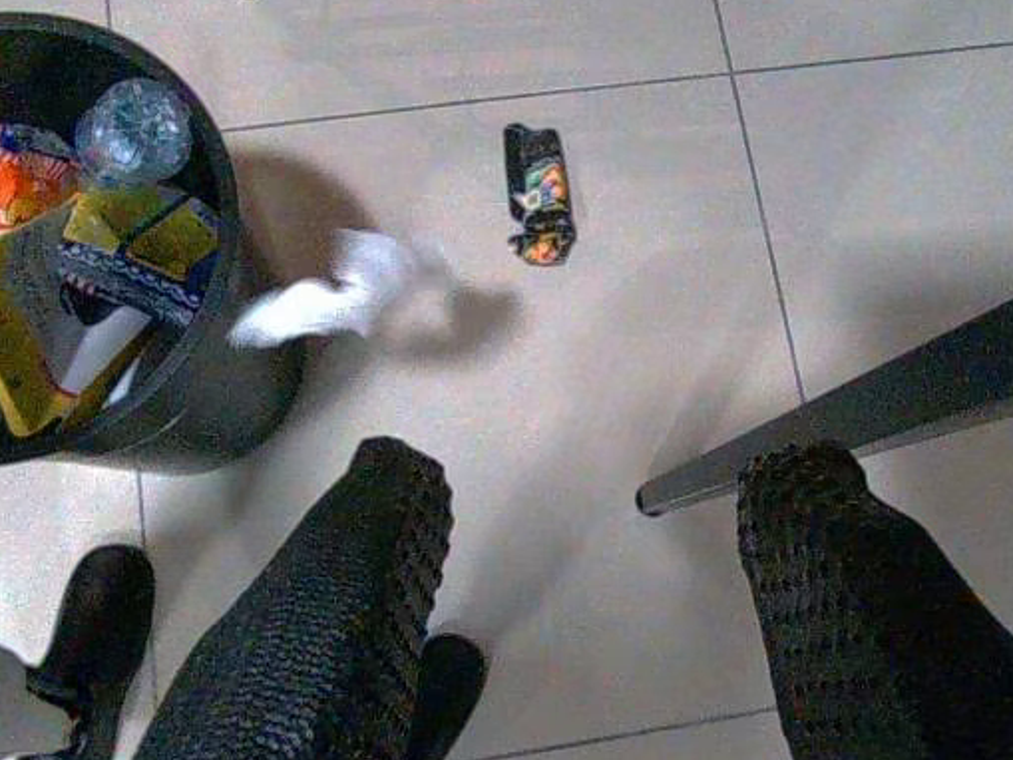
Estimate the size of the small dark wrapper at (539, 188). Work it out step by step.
True size: about 11.9 cm
Endpoints: (536, 130), (544, 265)
Size in the image = sqrt((544 - 536)^2 + (265 - 130)^2) = 135 px
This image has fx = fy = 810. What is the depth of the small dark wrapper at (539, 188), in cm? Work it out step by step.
Depth = focal length * true size / size in the image = 810 * 11.9 / 135 = 71.4 cm
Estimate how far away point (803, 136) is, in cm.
71.4
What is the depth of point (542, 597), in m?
0.641
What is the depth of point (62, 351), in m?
0.471
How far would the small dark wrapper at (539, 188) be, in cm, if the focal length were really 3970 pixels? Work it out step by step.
Depth = focal length * true size / size in the image = 3970 * 11.9 / 135 = 349.9 cm
